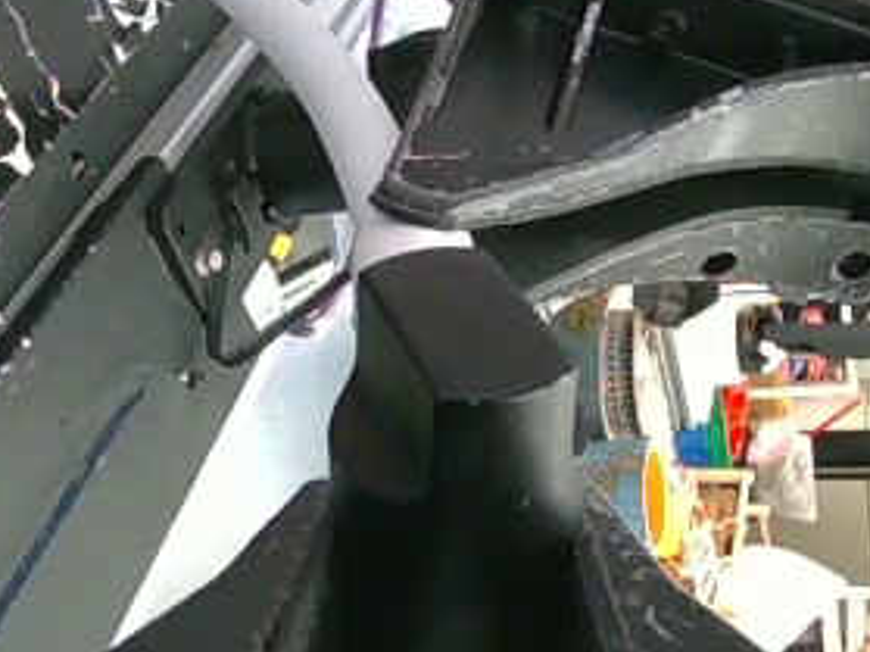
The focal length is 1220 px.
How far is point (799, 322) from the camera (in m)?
1.550
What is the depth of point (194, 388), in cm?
55.4
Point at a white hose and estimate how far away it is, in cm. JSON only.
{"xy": [350, 120], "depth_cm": 20.9}
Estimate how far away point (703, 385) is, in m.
1.580
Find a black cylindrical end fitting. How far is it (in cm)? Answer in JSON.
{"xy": [453, 416], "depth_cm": 10.2}
